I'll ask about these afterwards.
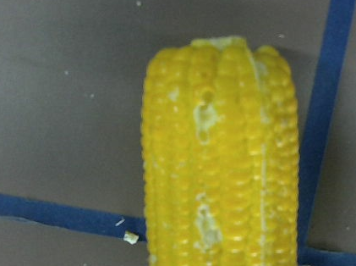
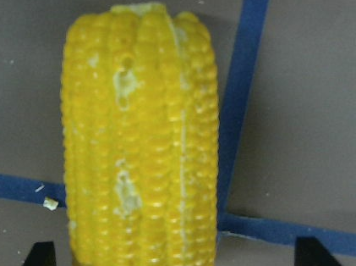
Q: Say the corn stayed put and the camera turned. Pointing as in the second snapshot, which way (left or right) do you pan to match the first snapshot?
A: left
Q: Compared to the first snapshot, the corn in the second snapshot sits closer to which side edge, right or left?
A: left
